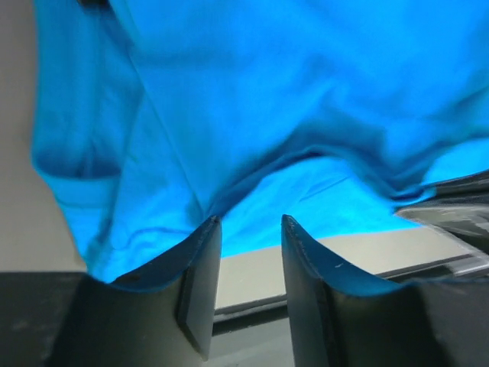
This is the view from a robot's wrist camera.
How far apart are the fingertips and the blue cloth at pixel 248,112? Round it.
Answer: Approximately 6 cm.
